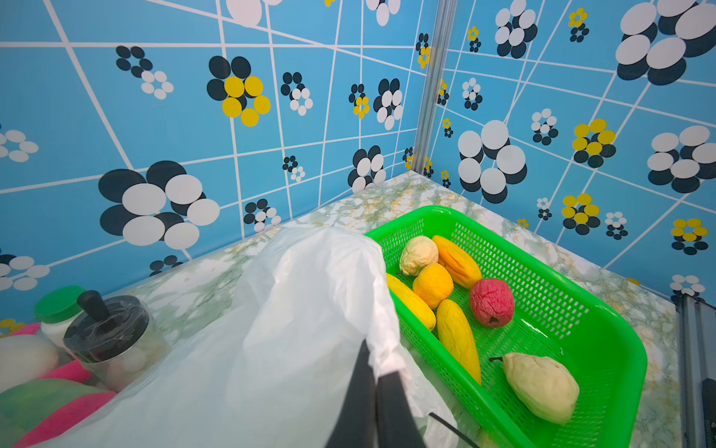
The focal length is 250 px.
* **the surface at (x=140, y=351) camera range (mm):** 289
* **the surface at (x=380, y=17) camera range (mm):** 587
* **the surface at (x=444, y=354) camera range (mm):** 316
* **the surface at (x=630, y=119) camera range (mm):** 515
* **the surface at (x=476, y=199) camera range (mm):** 814
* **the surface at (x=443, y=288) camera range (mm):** 418
